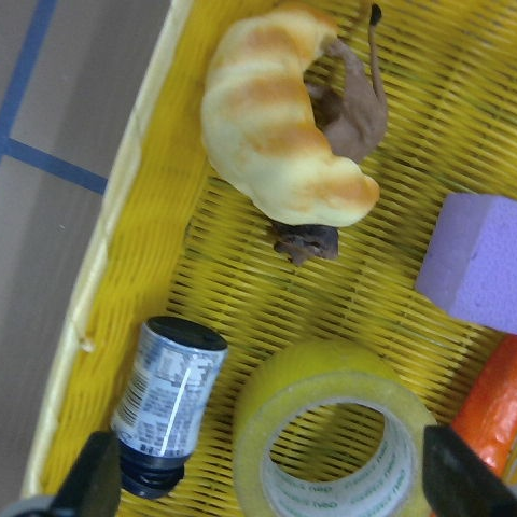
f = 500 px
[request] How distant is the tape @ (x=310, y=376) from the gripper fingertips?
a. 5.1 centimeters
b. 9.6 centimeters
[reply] b
